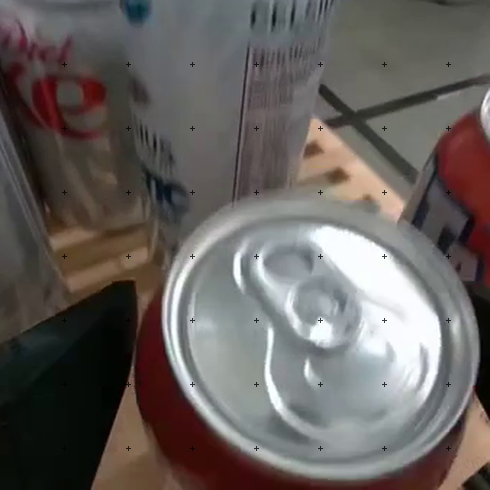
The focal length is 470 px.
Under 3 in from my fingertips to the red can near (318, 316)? Yes.
